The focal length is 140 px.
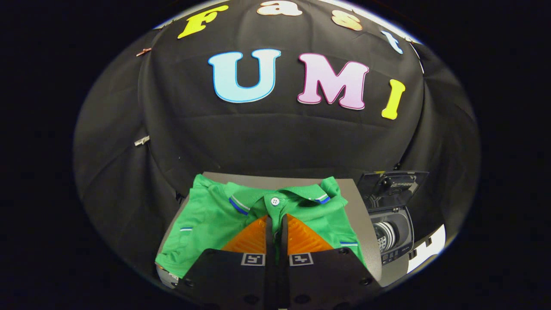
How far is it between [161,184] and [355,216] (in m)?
1.121

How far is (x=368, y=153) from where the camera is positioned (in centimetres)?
75.8

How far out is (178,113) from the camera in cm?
58.6

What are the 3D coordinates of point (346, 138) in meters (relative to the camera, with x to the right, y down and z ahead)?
(0.380, -0.141, 0.709)

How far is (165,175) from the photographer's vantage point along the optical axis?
76.6cm

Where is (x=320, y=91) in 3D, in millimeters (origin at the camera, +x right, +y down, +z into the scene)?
(198, -371, 567)

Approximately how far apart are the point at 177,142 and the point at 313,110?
0.795 metres

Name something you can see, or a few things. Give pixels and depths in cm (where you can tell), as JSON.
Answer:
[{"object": "small washing machine", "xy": [394, 237]}, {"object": "grey table", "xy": [359, 206], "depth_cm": 21.9}, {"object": "green polo shirt", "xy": [206, 219]}]

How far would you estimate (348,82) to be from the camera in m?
0.521

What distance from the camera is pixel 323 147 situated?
741mm

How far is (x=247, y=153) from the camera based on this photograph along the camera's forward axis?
76.1cm

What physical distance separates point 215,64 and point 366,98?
2.543 feet

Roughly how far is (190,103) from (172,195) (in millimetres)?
793

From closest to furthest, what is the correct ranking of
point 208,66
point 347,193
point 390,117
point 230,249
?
1. point 230,249
2. point 347,193
3. point 208,66
4. point 390,117

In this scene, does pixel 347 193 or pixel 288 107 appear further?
pixel 288 107

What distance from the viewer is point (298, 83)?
0.543 meters

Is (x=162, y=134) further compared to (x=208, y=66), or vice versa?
(x=162, y=134)

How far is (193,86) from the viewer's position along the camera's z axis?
0.506 meters
